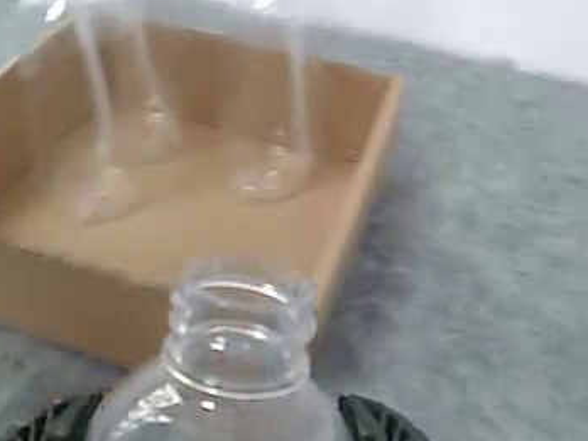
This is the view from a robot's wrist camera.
depth check: the spot at pixel (431, 98) vs the spot at pixel (392, 326), which is farther
Answer in a sentence.
=> Of the spot at pixel (431, 98) and the spot at pixel (392, 326), the more distant from the viewpoint is the spot at pixel (431, 98).
depth check: the spot at pixel (526, 168) vs the spot at pixel (479, 326), which is farther
Answer in a sentence.
=> Of the spot at pixel (526, 168) and the spot at pixel (479, 326), the more distant from the viewpoint is the spot at pixel (526, 168).
depth check: the spot at pixel (411, 286) vs the spot at pixel (470, 424), which is farther
Answer in a sentence.
=> Of the spot at pixel (411, 286) and the spot at pixel (470, 424), the more distant from the viewpoint is the spot at pixel (411, 286).
How far is the spot at pixel (281, 350) from where the picture was taken? Answer in a sentence.
=> Seen from the camera, the spot at pixel (281, 350) lies at a depth of 11.3 cm.
how far between the spot at pixel (411, 286) and the spot at pixel (281, 350)
Answer in a sentence.
=> Measured in 3D, the distance from the spot at pixel (411, 286) to the spot at pixel (281, 350) is 18.3 cm.
Could you work out the distance between the spot at pixel (470, 424) and the spot at pixel (526, 168)? Answer in a sentence.
=> The vector from the spot at pixel (470, 424) to the spot at pixel (526, 168) has a length of 14.0 cm.
Please give distance of the spot at pixel (392, 326) from the spot at pixel (431, 98). Answer in a sentence.
=> The Euclidean distance from the spot at pixel (392, 326) to the spot at pixel (431, 98) measures 14.6 cm.
